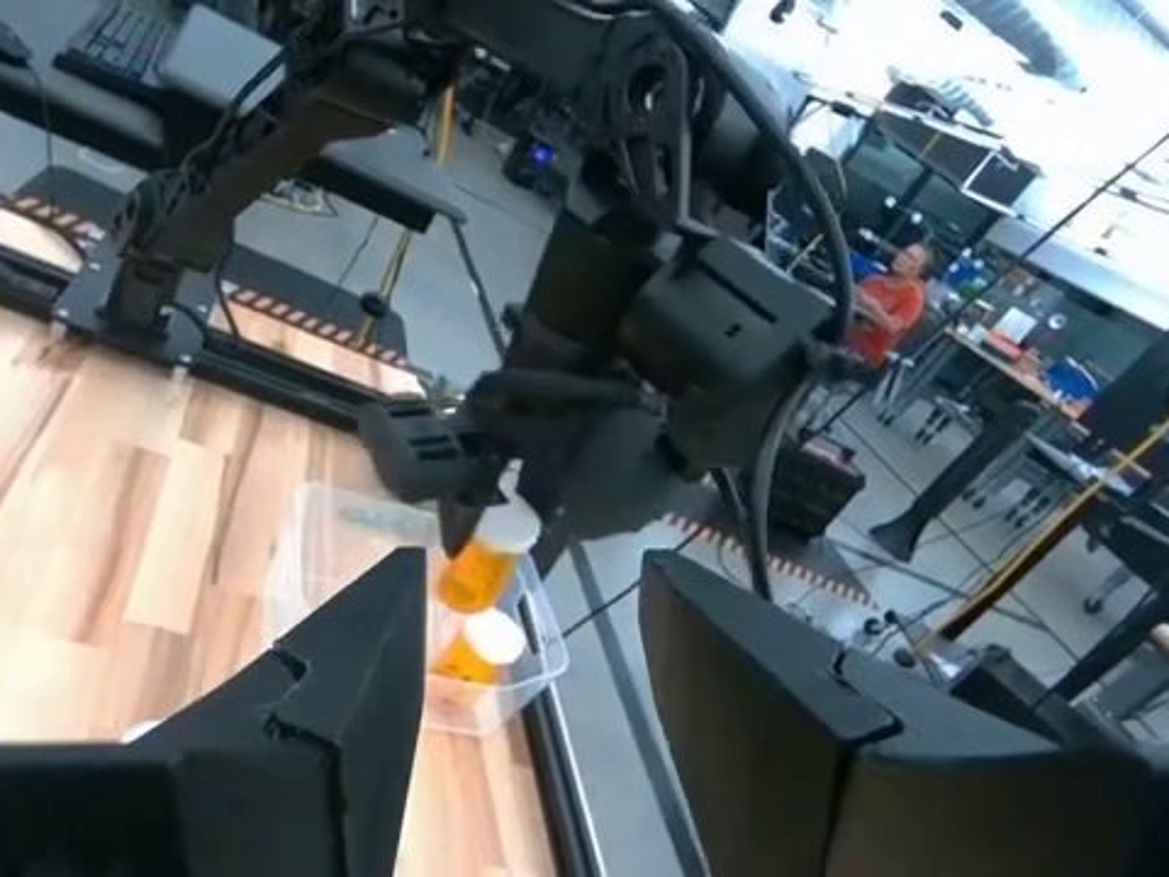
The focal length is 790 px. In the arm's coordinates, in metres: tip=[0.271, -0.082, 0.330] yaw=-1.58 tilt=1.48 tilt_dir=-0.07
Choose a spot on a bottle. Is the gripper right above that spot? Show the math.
Bottle: pixel (480, 568)
Going straight down, the gripper lands: below the picture
Offset right in the picture ≈ 0.101 m
Offset up in the picture ≈ 0.297 m
Picture right, in the arm's axes = (cos(yaw), sin(yaw)) = (cos(-1.58), sin(-1.58)) = (-0.009, -1.000)
Picture up, in the arm's axes = (-sin(yaw), cos(yaw)) = (1.000, -0.009)
Move = offset right · picture right + offset up · picture up = 0.101 · (-0.009, -1.000) + 0.297 · (1.000, -0.009) = (0.296, -0.104) m
New position = tip + move = (0.271, -0.082) + (0.296, -0.104) = (0.567, -0.186) m
Distance to move = √(0.296² + (-0.104)²) = 0.314 m
Lined up (within 0.02 m)? 0.314 ≥ 0.02, so no
